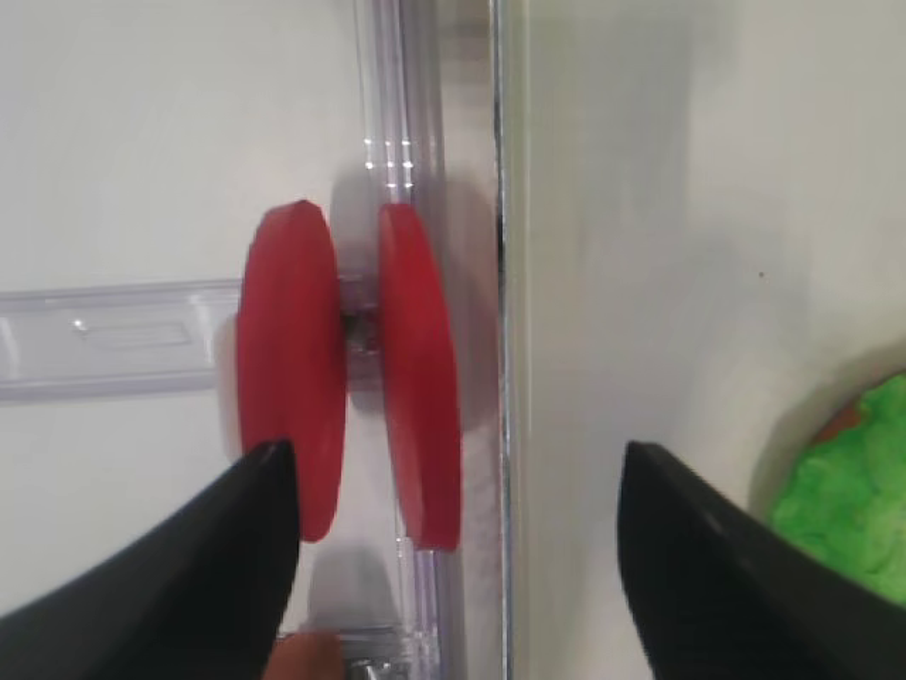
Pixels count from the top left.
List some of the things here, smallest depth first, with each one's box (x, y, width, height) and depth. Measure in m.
- red oval slice: [379, 205, 82, 345], 0.137 m
- red oval slice: [236, 201, 111, 340], 0.142 m
- clear plastic divided tray: [0, 0, 505, 680], 0.199 m
- brown round object: [813, 395, 49, 48], 0.208 m
- green toy lettuce: [769, 375, 137, 230], 0.210 m

